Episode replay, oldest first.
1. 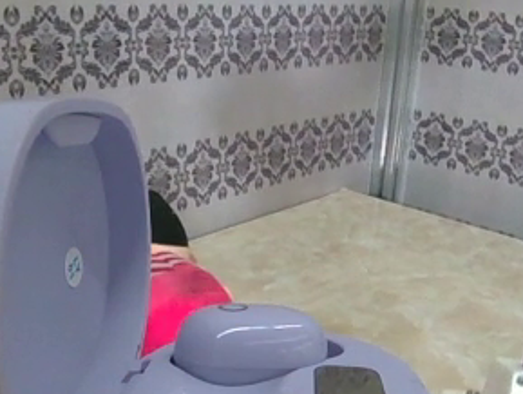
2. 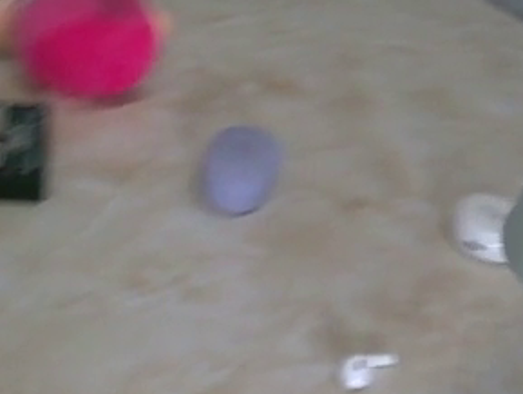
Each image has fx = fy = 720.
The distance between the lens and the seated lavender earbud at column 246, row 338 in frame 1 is 9 cm.
